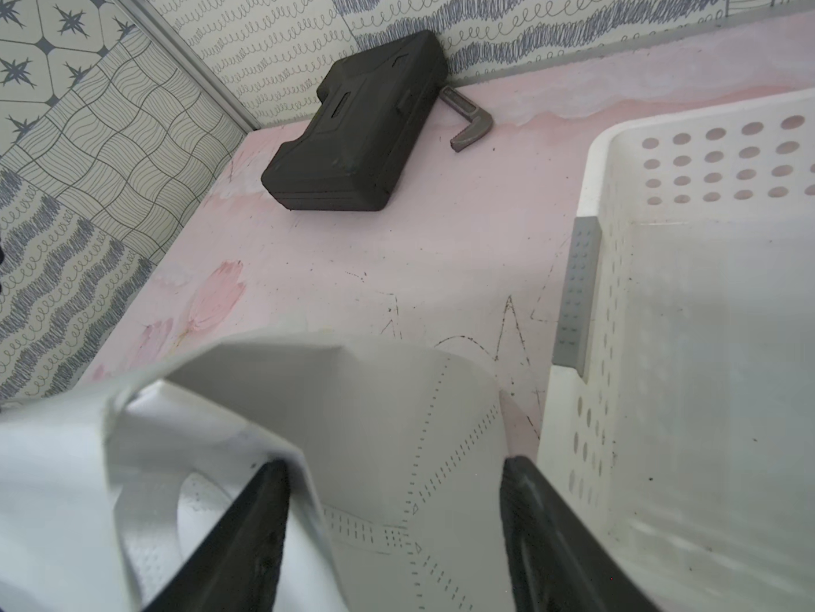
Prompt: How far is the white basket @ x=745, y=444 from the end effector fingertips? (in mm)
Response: roughly 206 mm

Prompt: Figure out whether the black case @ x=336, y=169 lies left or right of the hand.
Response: Left for the black case @ x=336, y=169.

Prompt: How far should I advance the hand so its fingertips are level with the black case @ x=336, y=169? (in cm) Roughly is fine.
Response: Something like 35 cm.

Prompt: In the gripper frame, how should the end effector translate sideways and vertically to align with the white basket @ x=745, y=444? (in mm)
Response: Shift 176 mm to the right and 77 mm down.

